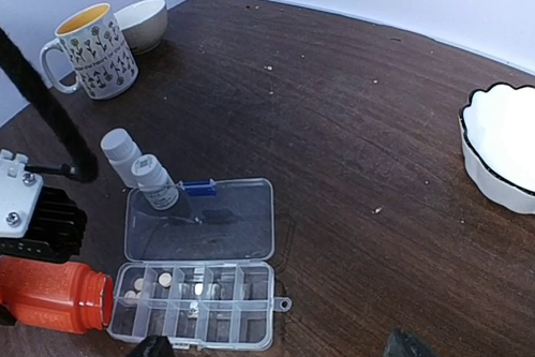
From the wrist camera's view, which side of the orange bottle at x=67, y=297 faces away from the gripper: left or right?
Left
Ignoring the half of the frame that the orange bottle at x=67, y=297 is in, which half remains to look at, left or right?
Right
